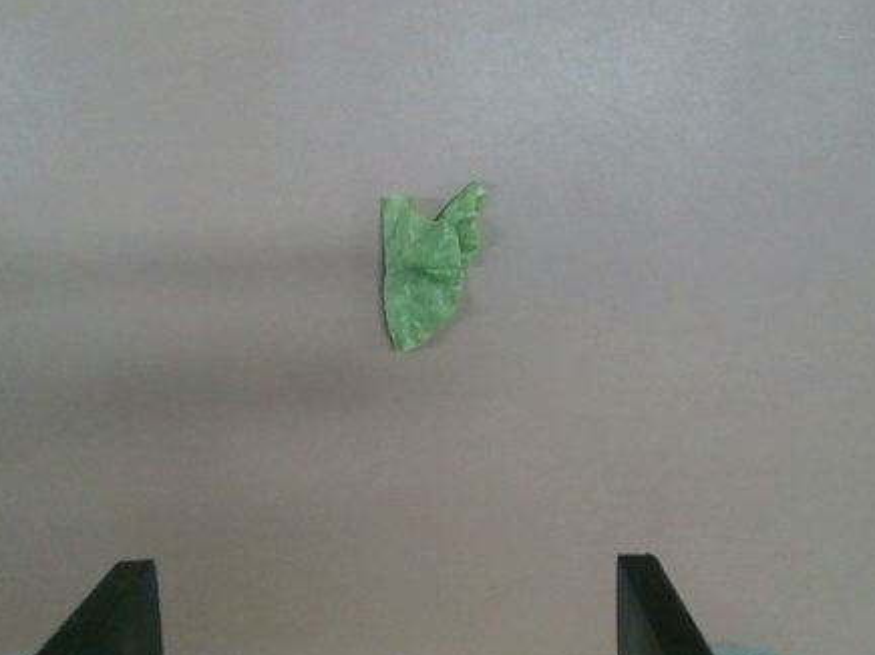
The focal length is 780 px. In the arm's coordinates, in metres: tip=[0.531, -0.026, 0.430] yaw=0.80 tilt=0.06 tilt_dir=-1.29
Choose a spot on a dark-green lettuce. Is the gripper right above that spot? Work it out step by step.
Dark-green lettuce: pixel (429, 268)
Spot straight below the gripper: (438, 269)
Error right in the image ≈ -0.006 m
Error up in the image ≈ 0.001 m
Image right, in the arm's axes = (cos(yaw), sin(yaw)) = (cos(0.80), sin(0.80)) = (0.697, 0.717)
Image up, in the arm's axes = (-sin(yaw), cos(yaw)) = (-0.717, 0.697)
Move = error right · image right + error up · image up = -0.006 · (0.697, 0.717) + 0.001 · (-0.717, 0.697) = (-0.005, -0.004) m
Target = tip + move = (0.531, -0.026) + (-0.005, -0.004) = (0.526, -0.030) m
Length of the move = √((-0.005)² + (-0.004)²) = 0.006 m
Lined up (within 0.02 m)? 0.006 < 0.02, so yes
